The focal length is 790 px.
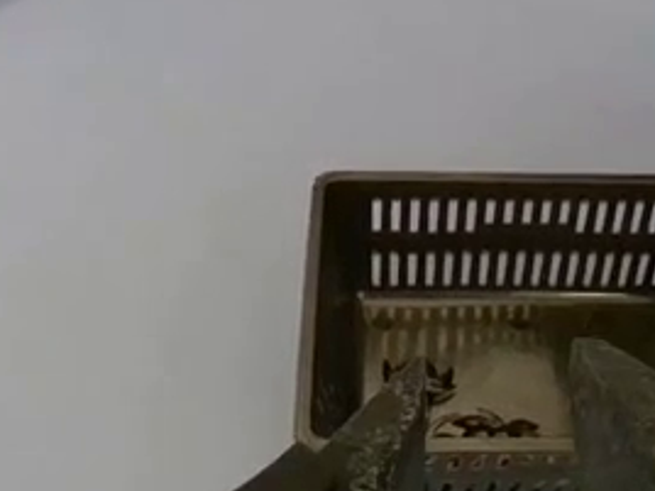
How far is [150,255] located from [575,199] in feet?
0.56

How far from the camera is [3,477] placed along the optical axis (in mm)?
262

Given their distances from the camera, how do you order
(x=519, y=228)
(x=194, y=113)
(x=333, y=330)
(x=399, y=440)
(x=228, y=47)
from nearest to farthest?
(x=399, y=440)
(x=333, y=330)
(x=519, y=228)
(x=194, y=113)
(x=228, y=47)

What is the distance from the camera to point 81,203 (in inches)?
14.05

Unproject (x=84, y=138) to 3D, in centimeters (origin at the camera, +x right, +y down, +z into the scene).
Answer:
(-11.5, -5.2, 39.1)

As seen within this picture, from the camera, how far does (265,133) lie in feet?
1.28

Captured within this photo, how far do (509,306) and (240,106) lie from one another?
18.1cm

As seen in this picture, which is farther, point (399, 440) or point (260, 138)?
point (260, 138)

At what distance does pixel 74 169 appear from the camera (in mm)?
374

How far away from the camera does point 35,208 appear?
35.5 centimetres

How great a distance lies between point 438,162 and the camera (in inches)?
14.60

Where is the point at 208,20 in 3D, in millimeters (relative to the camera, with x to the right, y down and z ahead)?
(-68, -132, 469)

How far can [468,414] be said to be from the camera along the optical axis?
0.27 meters

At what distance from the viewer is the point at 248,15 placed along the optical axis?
473mm

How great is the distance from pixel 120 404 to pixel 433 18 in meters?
0.30

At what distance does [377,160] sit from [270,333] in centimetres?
11.3

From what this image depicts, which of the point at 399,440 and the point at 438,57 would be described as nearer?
the point at 399,440

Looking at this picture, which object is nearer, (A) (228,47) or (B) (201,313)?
(B) (201,313)

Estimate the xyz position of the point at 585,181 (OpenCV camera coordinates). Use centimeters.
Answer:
(9.2, -2.3, 27.5)

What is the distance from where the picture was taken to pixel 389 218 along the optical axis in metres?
0.29

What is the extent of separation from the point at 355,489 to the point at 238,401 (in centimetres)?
22.0

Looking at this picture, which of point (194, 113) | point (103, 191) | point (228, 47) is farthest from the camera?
point (228, 47)
